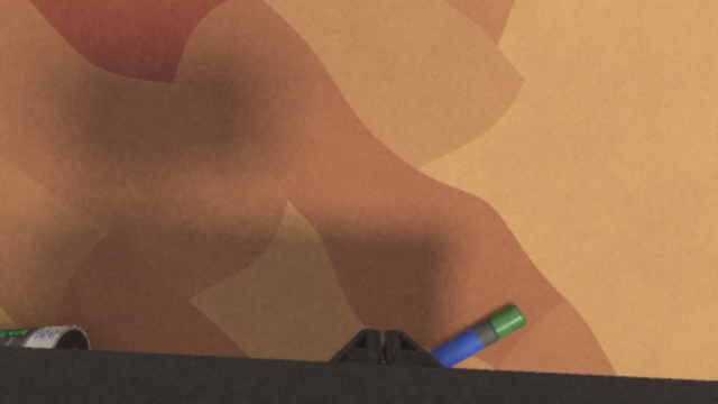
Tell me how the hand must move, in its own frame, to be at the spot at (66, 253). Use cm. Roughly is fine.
12 centimetres left, 0 centimetres up, 7 centimetres forward
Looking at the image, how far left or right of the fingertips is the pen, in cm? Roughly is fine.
4 centimetres right
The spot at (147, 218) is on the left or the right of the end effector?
left
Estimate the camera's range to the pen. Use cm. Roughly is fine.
roughly 19 centimetres
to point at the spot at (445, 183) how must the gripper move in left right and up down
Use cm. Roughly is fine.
3 centimetres right, 3 centimetres up
